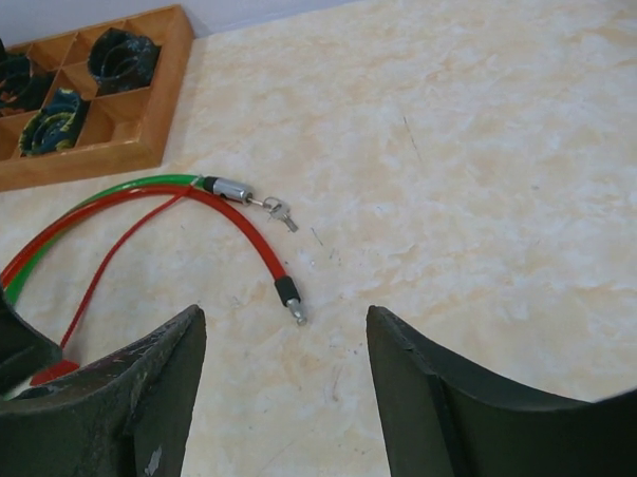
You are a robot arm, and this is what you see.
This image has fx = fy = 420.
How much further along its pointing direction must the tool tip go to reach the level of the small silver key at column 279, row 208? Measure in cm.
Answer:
23.4 centimeters more.
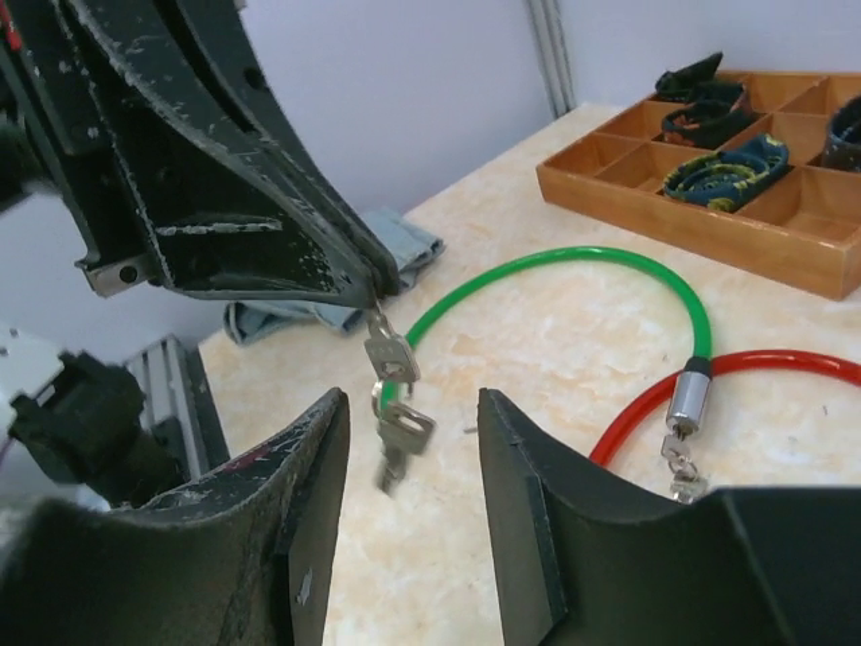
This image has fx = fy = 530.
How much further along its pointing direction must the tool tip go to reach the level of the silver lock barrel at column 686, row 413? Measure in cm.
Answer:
8.8 centimeters more.
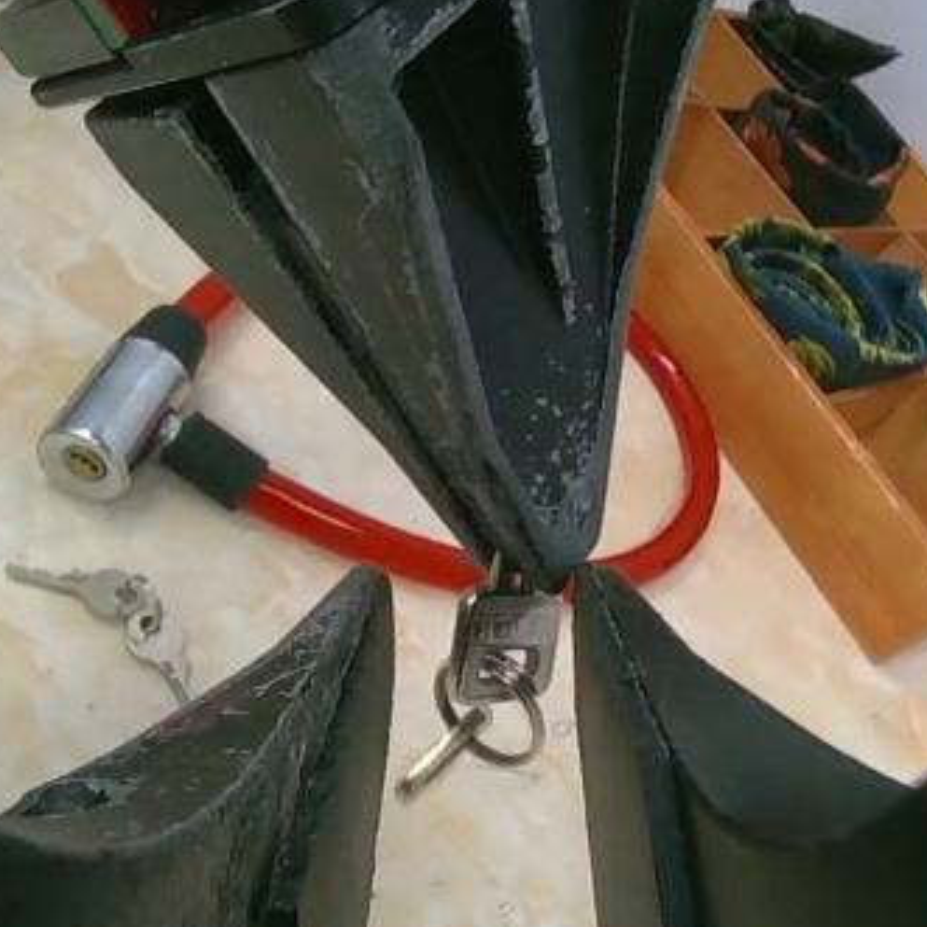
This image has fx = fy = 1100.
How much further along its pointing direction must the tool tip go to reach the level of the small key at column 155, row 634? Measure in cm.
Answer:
5.7 centimeters more.
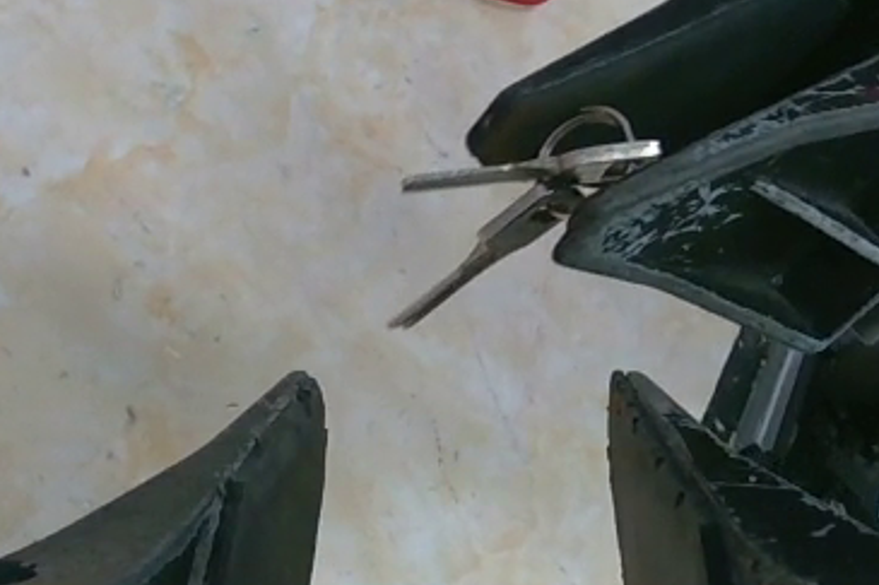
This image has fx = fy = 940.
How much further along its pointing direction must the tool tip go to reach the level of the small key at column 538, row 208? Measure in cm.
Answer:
2.7 centimeters more.
